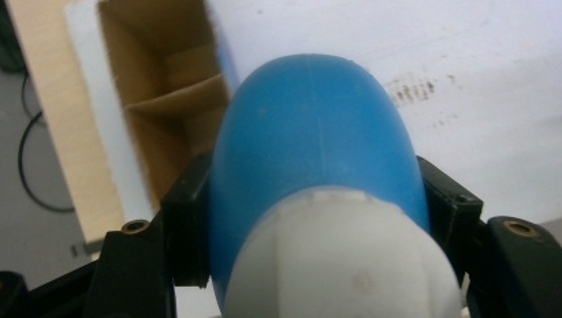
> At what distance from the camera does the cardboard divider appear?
Approximately 0.279 m.
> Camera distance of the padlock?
I can't spot any padlock.
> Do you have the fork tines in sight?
No
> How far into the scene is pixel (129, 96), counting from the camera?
Around 0.284 m.
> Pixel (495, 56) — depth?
The depth is 0.427 m.
